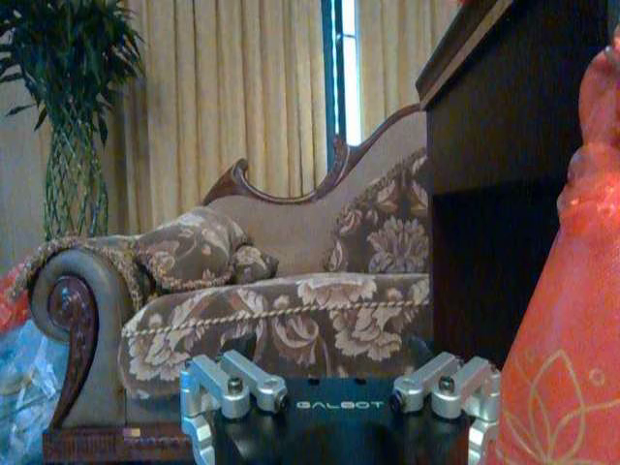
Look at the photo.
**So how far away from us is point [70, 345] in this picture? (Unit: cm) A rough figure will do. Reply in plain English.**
Point [70, 345] appears at a camera distance of 99 cm.

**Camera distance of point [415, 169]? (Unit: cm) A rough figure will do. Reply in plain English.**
Point [415, 169] sits 155 cm from the camera.

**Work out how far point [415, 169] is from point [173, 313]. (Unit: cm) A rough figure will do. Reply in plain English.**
The actual distance between point [415, 169] and point [173, 313] is close to 118 cm.

